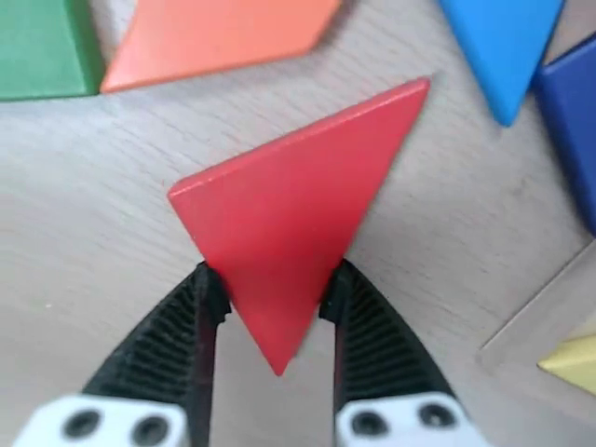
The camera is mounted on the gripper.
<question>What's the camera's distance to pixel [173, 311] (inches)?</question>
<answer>4.0in</answer>
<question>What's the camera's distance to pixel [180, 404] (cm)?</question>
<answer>7.9cm</answer>
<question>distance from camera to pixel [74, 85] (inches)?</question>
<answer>3.7in</answer>
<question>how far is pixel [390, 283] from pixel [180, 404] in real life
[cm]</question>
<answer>6.7cm</answer>
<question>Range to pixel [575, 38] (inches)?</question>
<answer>3.5in</answer>
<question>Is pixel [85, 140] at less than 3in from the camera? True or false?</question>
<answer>false</answer>
